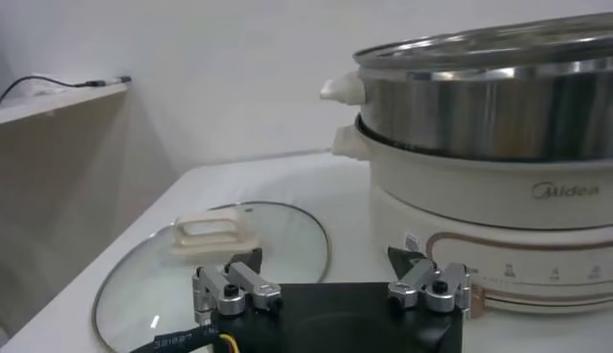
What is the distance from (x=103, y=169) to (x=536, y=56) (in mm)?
864

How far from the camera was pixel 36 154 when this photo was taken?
757 millimetres

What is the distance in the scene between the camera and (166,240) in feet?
1.540

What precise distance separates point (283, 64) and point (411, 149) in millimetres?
461

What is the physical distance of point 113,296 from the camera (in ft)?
1.218

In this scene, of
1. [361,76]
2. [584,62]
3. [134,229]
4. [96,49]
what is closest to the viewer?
[584,62]

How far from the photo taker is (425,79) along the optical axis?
0.223m

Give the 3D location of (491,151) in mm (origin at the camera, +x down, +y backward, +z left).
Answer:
(-19, -215, -125)

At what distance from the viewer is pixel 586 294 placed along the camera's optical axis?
0.243 meters

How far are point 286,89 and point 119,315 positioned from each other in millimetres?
494

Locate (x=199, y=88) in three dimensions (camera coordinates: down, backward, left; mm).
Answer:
(-194, -674, 236)

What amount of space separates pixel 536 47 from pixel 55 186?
3.263ft

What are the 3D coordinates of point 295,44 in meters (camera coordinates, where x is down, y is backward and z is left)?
(-0.268, -0.625, 0.028)

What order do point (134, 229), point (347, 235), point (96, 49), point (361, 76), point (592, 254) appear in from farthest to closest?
point (96, 49)
point (134, 229)
point (347, 235)
point (361, 76)
point (592, 254)

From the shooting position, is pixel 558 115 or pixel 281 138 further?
pixel 281 138

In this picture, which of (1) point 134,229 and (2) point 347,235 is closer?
(2) point 347,235

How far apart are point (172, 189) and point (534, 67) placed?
62.9 centimetres

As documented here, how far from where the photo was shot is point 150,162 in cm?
75.1

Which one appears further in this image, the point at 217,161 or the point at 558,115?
the point at 217,161

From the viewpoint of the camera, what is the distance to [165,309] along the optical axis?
1.122 ft

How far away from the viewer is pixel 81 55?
65.9 cm

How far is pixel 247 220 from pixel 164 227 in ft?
0.468

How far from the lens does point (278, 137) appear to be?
2.332 ft
